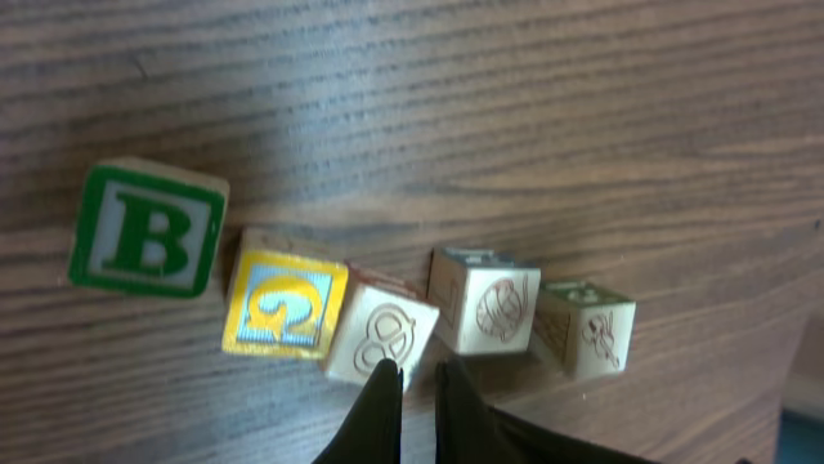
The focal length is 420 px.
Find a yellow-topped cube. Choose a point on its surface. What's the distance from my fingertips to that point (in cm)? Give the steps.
Where the fingertips would meet: pixel (409, 380), depth ~ 9.5 cm
Yellow-topped cube: pixel (287, 288), depth ~ 11.5 cm
Forward = object depth - fingertip depth = 11.5 - 9.5 = 2.0 cm
Right of the fingertips ~ -3.4 cm
Down from the fingertips ~ -1.8 cm
Total distance = sqrt(forward**2 + right**2 + down**2) = sqrt(2.0**2 + (-3.4)**2 + (-1.8)**2) = 4.3 cm
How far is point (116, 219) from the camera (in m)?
0.097
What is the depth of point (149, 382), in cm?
13.5
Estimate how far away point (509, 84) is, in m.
0.161
